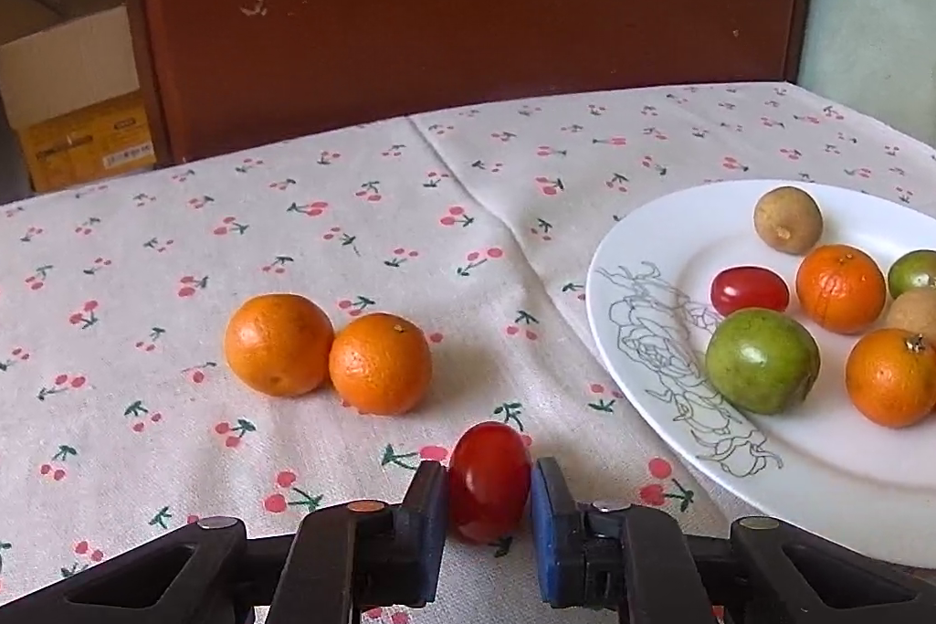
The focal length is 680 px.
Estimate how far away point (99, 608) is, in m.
0.065
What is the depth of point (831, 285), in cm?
20.9
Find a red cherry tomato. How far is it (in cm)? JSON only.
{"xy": [489, 482], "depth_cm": 14.2}
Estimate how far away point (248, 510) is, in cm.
16.6
